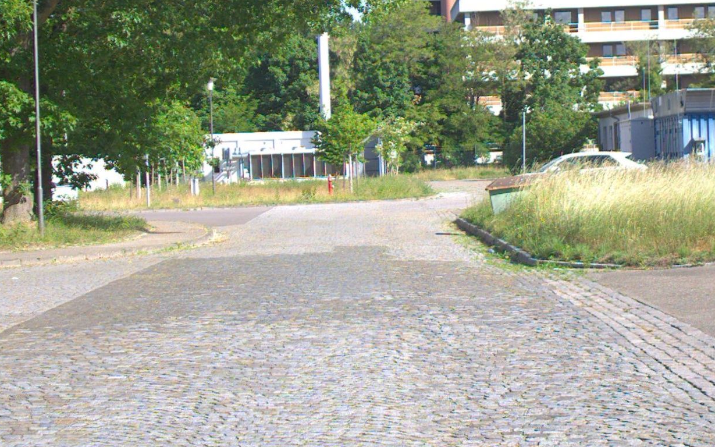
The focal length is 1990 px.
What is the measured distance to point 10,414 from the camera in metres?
12.3

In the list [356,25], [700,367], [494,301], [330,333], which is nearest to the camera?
[700,367]

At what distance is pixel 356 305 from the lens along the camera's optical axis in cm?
2172

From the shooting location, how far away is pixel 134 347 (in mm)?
16572

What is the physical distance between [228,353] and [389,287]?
9069 millimetres

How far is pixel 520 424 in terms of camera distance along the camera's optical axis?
1164cm

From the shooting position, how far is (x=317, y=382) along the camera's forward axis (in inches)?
552

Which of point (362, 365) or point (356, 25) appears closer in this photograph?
point (362, 365)

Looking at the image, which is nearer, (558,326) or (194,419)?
(194,419)

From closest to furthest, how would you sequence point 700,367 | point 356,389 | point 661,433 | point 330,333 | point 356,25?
point 661,433
point 356,389
point 700,367
point 330,333
point 356,25

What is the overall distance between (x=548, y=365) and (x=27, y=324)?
6807 millimetres

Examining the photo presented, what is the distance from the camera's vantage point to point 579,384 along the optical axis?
13.6 m

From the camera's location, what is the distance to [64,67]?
145ft

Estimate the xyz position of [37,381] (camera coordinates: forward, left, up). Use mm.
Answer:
(14219, 2281, -1119)

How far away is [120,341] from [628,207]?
44.4 feet

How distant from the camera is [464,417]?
12.1 meters

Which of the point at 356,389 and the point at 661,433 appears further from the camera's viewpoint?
the point at 356,389

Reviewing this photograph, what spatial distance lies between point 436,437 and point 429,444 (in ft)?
1.13

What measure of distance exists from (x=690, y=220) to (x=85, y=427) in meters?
18.1

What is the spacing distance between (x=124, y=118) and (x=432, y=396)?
37016 millimetres

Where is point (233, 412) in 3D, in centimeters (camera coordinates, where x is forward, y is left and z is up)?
(1227, 76, -115)

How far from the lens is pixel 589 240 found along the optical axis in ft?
97.5

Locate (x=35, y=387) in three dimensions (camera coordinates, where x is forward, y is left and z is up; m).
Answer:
(13.71, 2.22, -1.12)
